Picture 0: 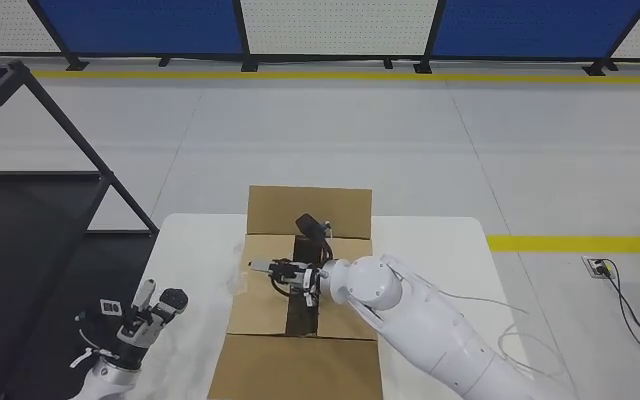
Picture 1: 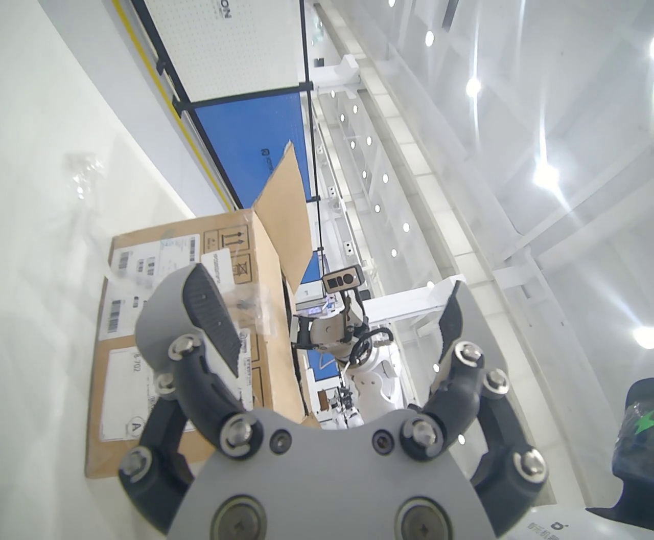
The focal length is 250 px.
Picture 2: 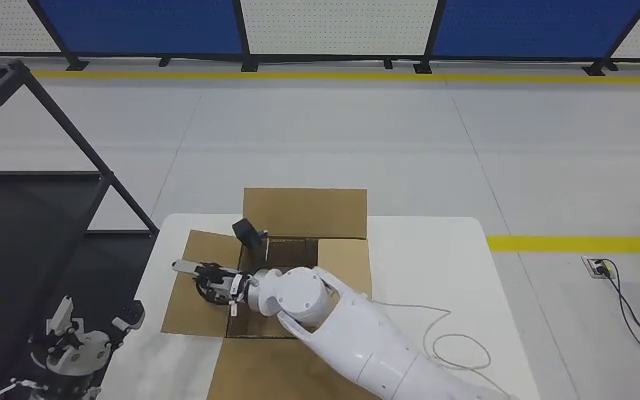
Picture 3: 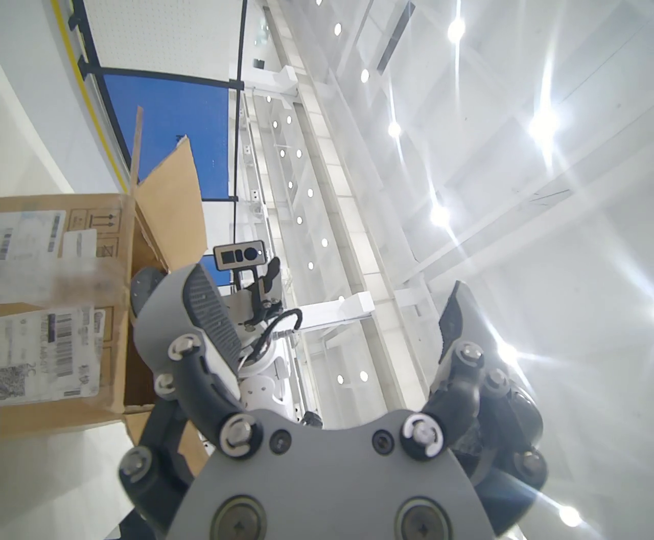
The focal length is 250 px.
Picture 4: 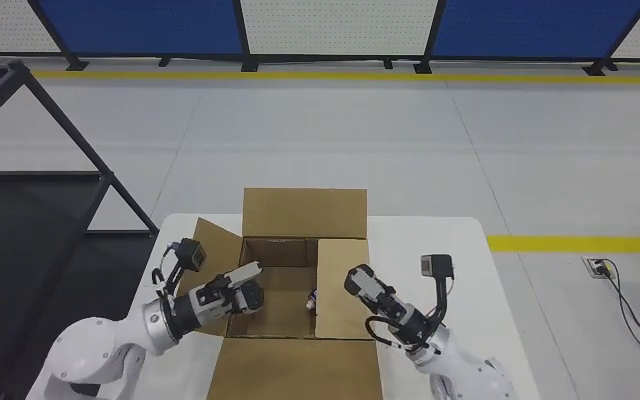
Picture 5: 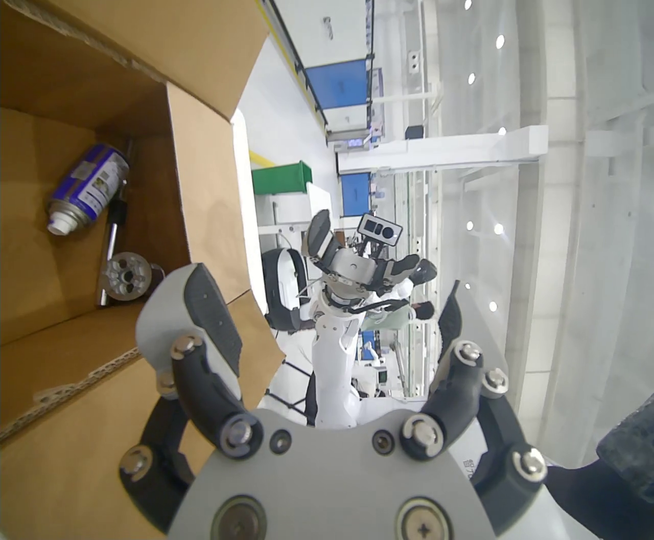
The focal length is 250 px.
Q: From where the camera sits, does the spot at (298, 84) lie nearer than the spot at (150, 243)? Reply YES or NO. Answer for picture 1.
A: NO
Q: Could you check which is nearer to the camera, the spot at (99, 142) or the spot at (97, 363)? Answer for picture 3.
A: The spot at (97, 363) is nearer the lens.
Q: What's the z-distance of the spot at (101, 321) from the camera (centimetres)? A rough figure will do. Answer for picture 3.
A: It's 21 cm away.
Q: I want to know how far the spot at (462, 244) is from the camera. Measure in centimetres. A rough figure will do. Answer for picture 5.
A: I'd say 734 cm.
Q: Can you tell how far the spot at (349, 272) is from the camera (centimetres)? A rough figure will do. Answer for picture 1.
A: I'd say 41 cm.
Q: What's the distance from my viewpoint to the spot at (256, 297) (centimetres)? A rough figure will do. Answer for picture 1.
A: The spot at (256, 297) sits about 23 cm away.
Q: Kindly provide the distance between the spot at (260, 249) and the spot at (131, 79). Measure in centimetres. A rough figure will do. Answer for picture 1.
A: Estimated: 198 cm.
